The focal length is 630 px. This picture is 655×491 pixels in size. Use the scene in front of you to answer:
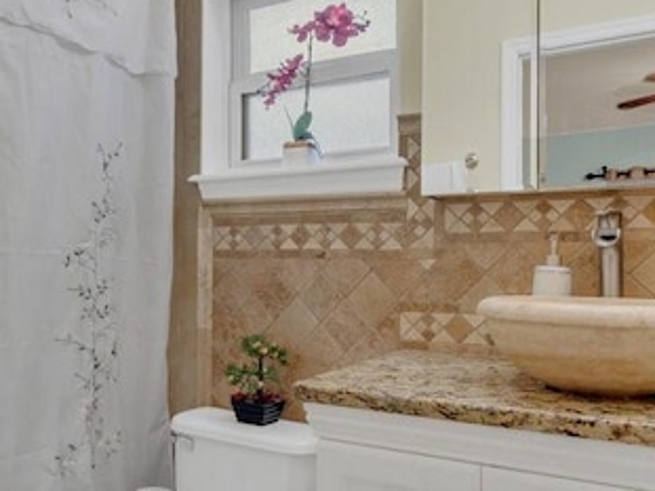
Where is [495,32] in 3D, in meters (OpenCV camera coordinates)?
(0.39, -0.50, 1.53)

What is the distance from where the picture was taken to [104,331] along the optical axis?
5.65 ft

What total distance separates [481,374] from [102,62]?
4.21 ft

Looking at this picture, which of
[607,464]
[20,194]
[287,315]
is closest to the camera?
[607,464]

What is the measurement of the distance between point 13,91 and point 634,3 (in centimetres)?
142

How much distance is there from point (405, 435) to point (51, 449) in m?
0.99

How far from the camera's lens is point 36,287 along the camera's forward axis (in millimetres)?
1535

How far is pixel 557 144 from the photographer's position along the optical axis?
1.46 meters

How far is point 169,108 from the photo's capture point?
1.89 m

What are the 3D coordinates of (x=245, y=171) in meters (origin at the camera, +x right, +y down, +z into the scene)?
(-0.25, -0.22, 1.89)

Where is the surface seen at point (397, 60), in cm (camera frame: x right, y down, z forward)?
(19, -52, 181)

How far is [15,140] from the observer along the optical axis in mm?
1477

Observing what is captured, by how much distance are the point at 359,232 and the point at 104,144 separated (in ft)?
2.48

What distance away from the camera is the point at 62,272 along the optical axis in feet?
5.25

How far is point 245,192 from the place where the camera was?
6.09 feet

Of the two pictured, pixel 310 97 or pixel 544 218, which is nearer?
pixel 544 218

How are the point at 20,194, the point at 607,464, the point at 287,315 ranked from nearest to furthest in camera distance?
1. the point at 607,464
2. the point at 20,194
3. the point at 287,315

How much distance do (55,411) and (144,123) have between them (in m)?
0.87

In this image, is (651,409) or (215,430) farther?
(215,430)

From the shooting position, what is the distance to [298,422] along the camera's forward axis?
1.70 m

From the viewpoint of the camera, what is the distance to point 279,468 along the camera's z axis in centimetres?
148

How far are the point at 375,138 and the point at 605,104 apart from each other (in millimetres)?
655
